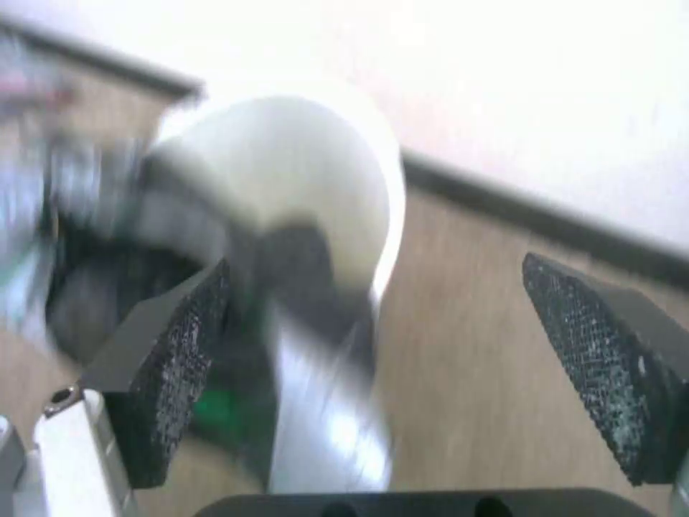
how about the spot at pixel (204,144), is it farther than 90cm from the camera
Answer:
no
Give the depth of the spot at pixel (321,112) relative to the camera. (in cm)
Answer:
37.9cm
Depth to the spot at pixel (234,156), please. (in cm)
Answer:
40.3cm
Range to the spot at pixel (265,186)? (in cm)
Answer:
43.3cm
